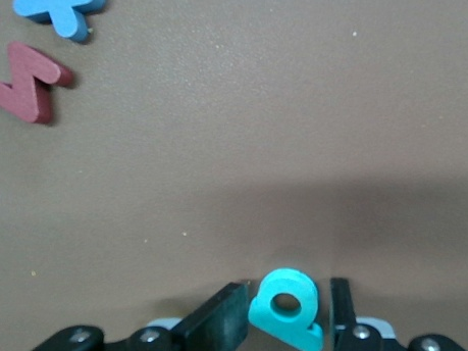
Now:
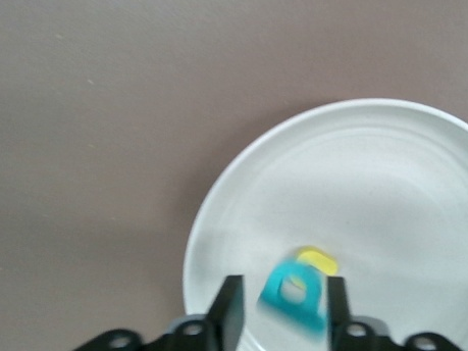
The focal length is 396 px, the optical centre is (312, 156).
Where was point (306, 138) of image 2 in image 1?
out of view
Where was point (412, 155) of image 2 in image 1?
out of view
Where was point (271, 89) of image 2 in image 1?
out of view
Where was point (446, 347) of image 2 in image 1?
on the gripper
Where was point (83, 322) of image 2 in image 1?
out of view
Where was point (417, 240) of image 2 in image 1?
out of view
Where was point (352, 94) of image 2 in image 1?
out of view
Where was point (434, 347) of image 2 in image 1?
on the gripper
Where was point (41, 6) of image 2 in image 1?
out of view
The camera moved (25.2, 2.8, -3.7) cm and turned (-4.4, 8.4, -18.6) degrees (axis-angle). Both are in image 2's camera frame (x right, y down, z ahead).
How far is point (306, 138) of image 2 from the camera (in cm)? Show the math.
In image 1: out of view, so can't triangulate
Depth by eye ≈ 21.3 cm
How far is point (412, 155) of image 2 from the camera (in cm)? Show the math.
In image 1: out of view, so can't triangulate
Depth by eye ≈ 22.4 cm
